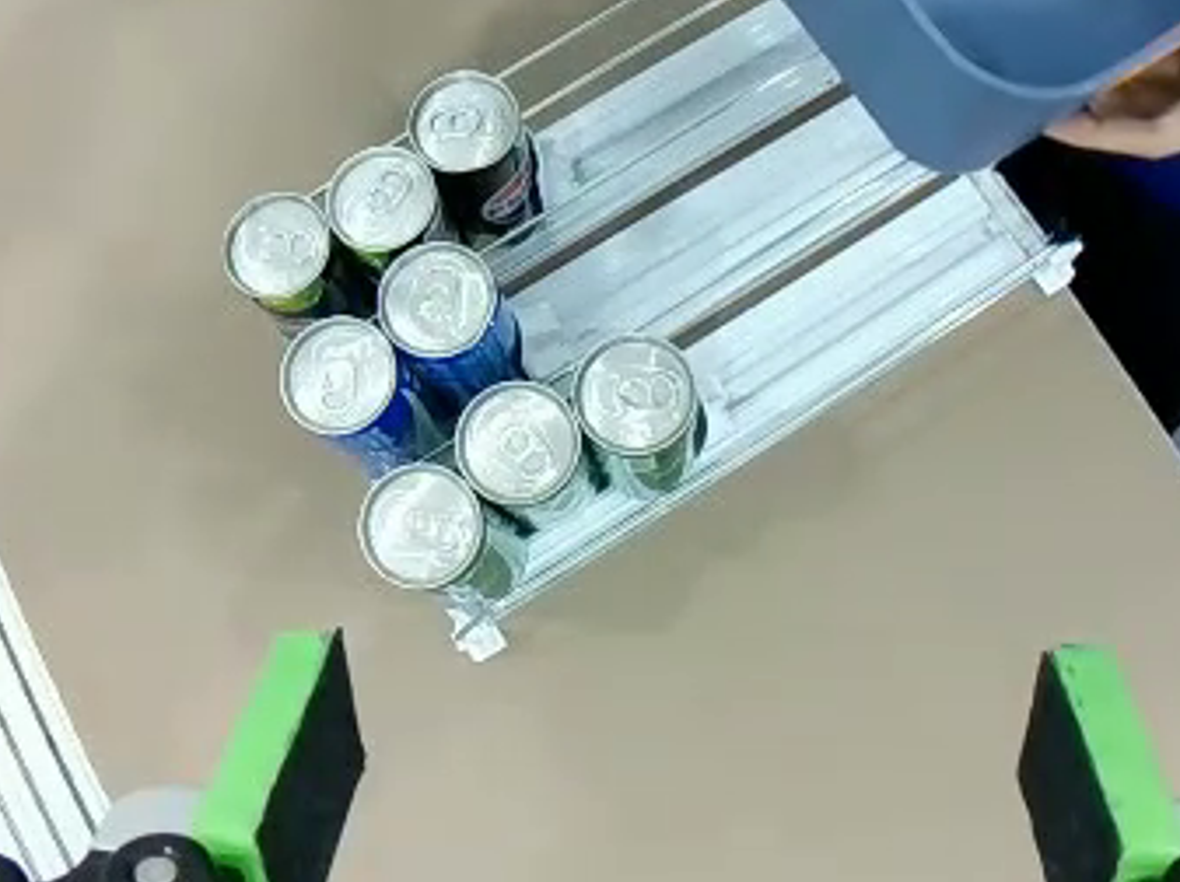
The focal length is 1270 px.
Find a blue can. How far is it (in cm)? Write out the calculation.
Pixel: (446, 313)
Edges: (402, 352), (500, 290)
Size in the image = √((500 - 402)² + (352 - 290)²) = 116 px
Actual size ≈ 4.9 cm
Depth = focal length × actual size / size in the image = 1270 × 4.9 / 116 = 53.6 cm
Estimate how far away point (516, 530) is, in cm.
58.8
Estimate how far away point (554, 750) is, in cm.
61.5
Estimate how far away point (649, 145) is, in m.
0.697
